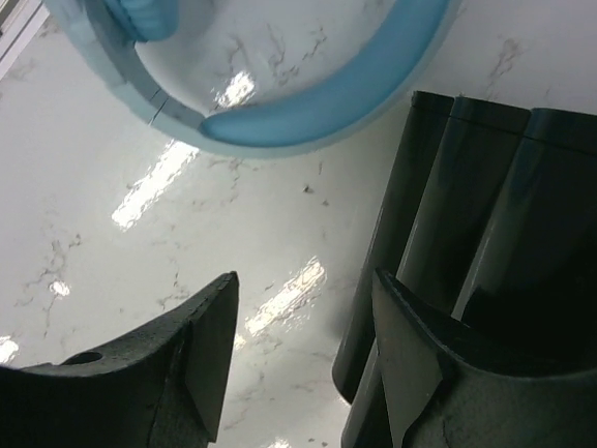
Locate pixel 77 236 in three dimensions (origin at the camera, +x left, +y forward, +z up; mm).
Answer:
(148, 272, -8)

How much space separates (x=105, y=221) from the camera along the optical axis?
0.882 feet

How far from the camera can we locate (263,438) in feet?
1.10

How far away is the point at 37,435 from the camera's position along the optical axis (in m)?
0.04

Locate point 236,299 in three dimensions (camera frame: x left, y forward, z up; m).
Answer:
(0.022, 0.145, -0.027)

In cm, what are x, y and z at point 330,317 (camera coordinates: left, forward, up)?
(-2.4, 29.6, -6.8)

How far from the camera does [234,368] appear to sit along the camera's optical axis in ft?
1.02

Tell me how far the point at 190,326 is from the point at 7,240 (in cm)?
24.8

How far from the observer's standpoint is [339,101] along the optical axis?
20.8 cm

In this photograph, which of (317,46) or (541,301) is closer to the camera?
(541,301)

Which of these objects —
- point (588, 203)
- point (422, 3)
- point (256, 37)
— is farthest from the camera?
point (256, 37)

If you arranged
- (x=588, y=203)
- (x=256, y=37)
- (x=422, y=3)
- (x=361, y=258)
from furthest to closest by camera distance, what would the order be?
1. (x=361, y=258)
2. (x=256, y=37)
3. (x=422, y=3)
4. (x=588, y=203)

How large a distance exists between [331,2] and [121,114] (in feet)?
0.46

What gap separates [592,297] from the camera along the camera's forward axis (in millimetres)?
108

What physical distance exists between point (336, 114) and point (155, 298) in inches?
7.17

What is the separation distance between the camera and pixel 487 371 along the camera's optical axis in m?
0.06

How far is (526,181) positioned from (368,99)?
101 millimetres

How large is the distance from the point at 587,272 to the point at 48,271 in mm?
306

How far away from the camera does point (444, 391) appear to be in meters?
0.07

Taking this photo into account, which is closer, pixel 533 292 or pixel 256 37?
pixel 533 292

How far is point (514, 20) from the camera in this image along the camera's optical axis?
0.752 ft

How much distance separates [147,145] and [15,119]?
0.08 meters

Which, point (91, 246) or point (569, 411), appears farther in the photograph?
point (91, 246)
